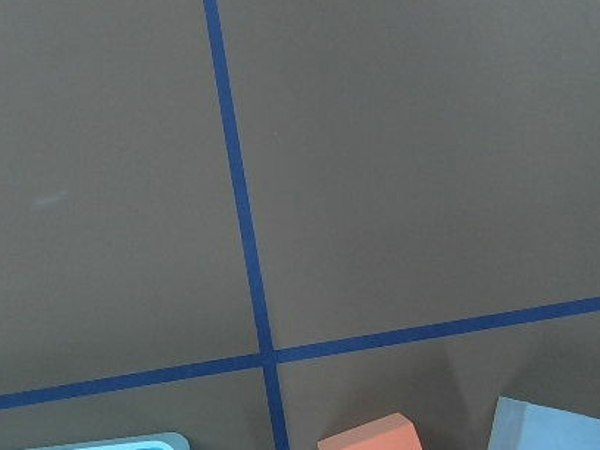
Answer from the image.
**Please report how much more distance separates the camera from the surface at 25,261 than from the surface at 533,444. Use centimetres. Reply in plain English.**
The difference in camera distance, the surface at 25,261 minus the surface at 533,444, is 6.8 cm.

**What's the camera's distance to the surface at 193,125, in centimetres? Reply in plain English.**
The surface at 193,125 sits 51.4 cm from the camera.

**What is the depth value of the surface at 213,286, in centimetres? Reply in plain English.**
The surface at 213,286 appears at a camera distance of 49.7 cm.

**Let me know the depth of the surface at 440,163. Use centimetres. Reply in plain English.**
Relative to the camera, the surface at 440,163 sits at a depth of 51.5 cm.

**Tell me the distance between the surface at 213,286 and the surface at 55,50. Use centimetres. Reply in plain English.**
From the surface at 213,286 to the surface at 55,50 it is 21.8 cm.

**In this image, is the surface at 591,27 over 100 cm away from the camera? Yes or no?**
no

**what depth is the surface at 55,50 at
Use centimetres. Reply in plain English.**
The depth of the surface at 55,50 is 52.1 cm.

